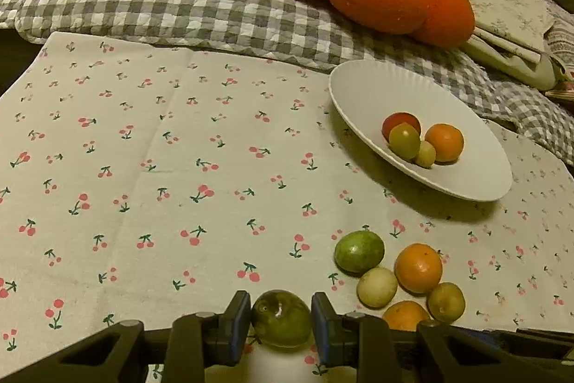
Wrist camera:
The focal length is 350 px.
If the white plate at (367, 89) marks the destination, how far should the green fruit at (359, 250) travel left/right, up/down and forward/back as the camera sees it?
right: 4.4 cm; up: 15.9 cm; forward: 13.6 cm
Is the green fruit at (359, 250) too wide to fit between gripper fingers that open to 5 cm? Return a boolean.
false
